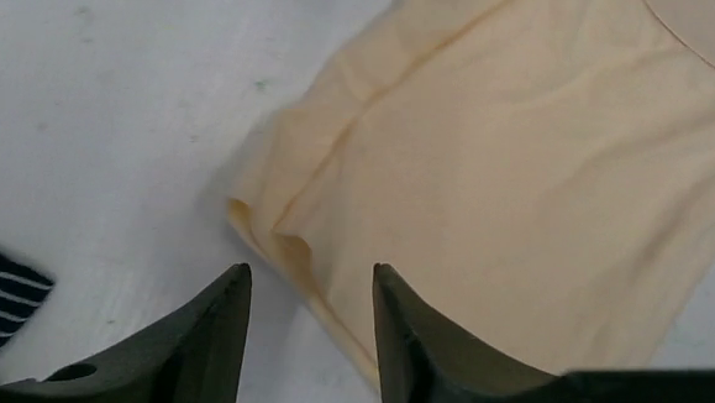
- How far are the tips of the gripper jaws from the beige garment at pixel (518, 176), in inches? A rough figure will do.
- Close to 4 in.
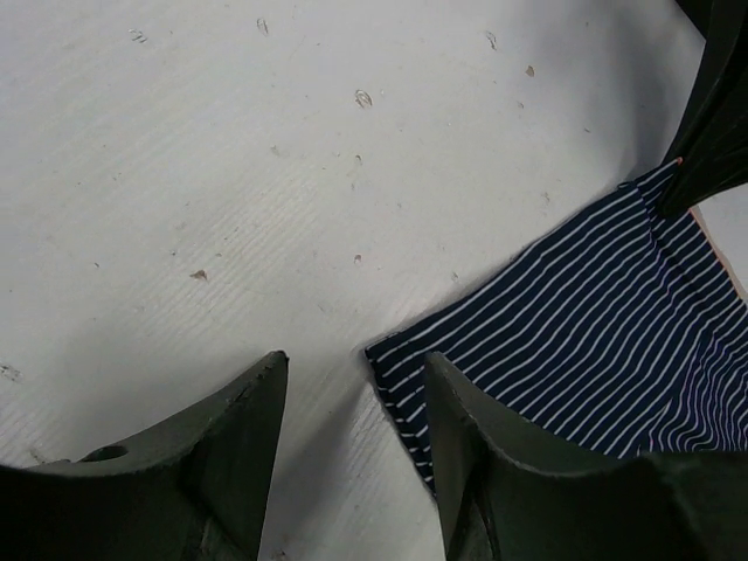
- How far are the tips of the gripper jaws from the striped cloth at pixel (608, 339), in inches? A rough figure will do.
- Close to 6 in.
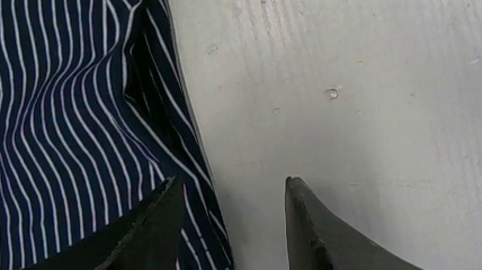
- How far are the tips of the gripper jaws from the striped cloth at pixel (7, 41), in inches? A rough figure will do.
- Close to 4 in.
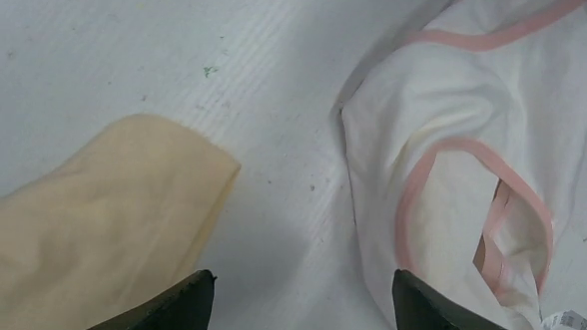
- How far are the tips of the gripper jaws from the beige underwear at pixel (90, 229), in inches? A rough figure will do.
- Close to 4 in.
